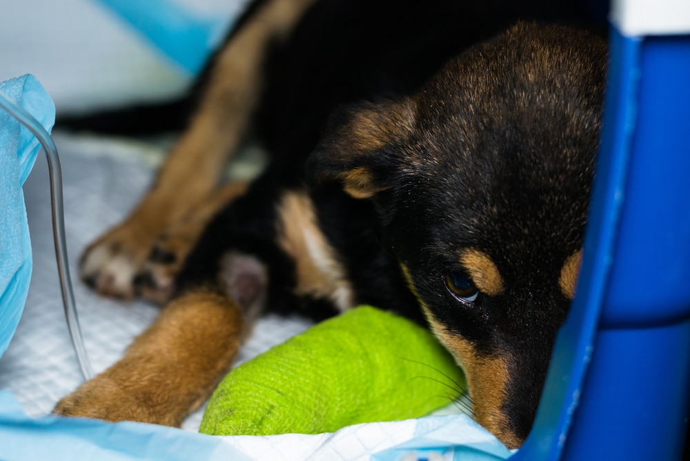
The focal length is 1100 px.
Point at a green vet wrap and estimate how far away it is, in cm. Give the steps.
Location: (336, 379)
Edge pixels: (208, 406), (450, 356)
Apparent span = √((450 - 208)² + (406 - 356)²) = 247 px
True span ≈ 8.0 cm
Distance = focal length · true span / apparent span = 1100 · 8.0 / 247 = 35.6 cm
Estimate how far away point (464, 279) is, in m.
0.338
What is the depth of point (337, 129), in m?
0.366
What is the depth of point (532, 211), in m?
0.319
